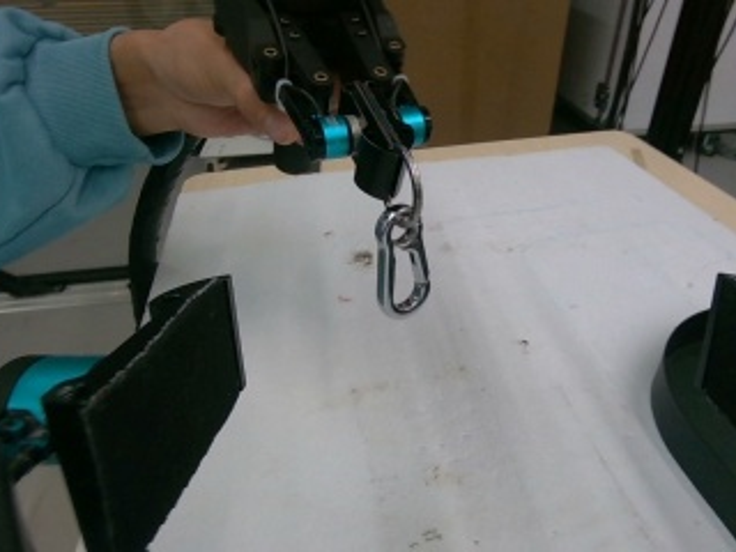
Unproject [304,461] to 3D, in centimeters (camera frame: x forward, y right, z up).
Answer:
(27.4, -3.3, -10.0)

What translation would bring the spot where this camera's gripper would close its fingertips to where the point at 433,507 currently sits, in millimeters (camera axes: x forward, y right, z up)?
(135, 13, -109)

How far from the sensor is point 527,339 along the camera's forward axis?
13.22 inches

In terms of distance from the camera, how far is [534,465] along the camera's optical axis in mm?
259

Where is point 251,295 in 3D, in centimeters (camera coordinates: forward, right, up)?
(39.7, -8.9, -1.5)

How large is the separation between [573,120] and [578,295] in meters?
2.213

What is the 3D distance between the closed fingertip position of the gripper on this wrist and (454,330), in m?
0.243

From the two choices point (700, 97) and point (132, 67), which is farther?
point (700, 97)

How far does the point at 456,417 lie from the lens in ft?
0.946

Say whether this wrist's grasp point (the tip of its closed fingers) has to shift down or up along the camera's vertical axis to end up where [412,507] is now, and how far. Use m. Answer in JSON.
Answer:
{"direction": "down", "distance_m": 0.109}

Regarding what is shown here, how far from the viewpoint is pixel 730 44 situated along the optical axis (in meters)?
2.005

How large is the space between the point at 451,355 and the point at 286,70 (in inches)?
8.16

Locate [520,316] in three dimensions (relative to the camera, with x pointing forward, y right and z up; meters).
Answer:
(0.355, 0.112, -0.029)

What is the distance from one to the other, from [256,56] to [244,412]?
0.200 m

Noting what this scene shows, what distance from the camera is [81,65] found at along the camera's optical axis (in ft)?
0.910

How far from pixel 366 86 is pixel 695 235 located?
382 mm

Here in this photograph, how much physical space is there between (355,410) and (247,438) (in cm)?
6.2

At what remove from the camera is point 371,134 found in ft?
0.577

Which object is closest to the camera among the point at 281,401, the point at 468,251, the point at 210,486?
the point at 210,486

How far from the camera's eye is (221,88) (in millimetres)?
240

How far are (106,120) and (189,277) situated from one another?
16.3 cm

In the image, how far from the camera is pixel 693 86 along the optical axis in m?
1.198

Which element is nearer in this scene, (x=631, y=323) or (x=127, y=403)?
(x=127, y=403)

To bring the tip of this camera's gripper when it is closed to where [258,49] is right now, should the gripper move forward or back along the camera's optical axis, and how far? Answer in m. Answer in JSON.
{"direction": "forward", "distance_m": 0.084}

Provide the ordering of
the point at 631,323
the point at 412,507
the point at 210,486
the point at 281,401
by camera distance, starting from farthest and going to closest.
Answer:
the point at 631,323 → the point at 281,401 → the point at 210,486 → the point at 412,507

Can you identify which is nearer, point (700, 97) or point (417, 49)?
point (700, 97)

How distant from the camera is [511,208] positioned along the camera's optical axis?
484mm
